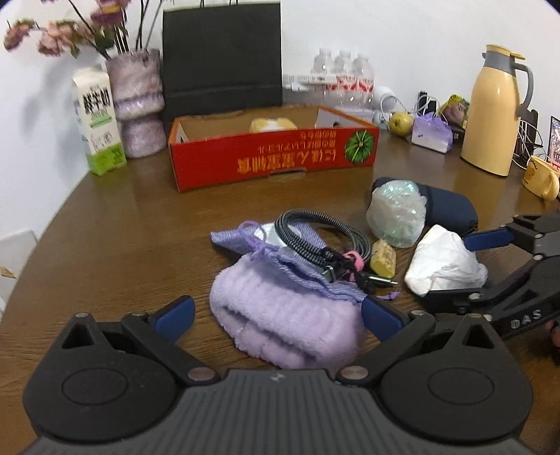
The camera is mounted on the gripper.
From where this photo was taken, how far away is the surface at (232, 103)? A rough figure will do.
About 50 cm from the camera.

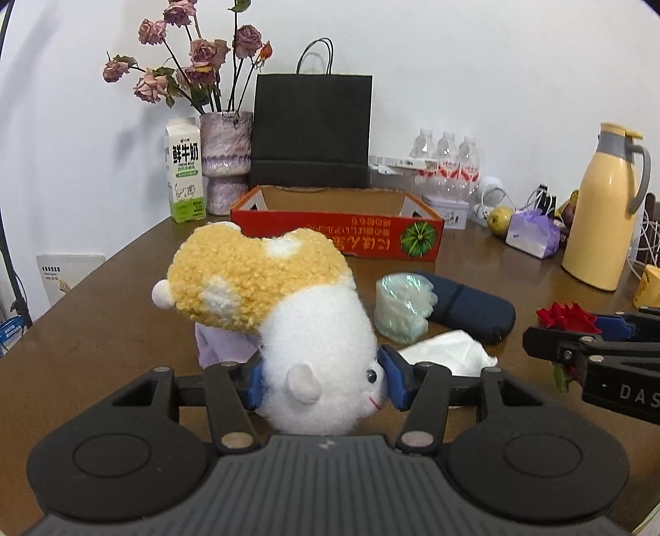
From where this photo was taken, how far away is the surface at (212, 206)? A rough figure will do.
About 67 cm from the camera.

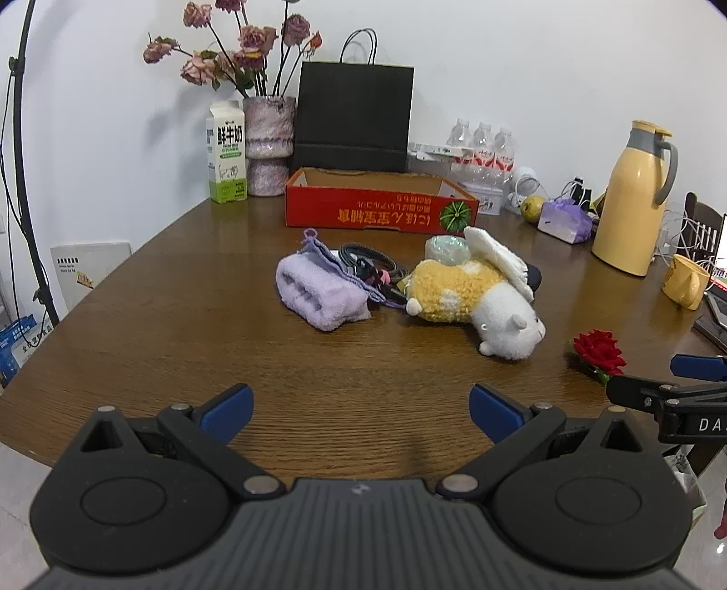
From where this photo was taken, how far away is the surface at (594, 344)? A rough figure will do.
About 26 cm from the camera.

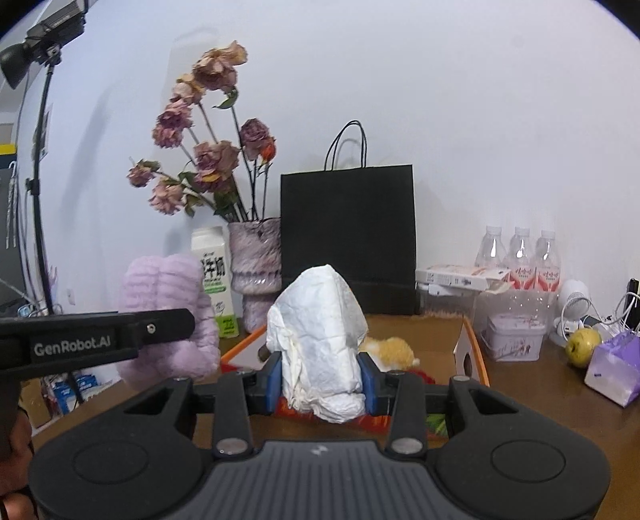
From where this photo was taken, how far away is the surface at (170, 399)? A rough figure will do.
About 7 cm from the camera.

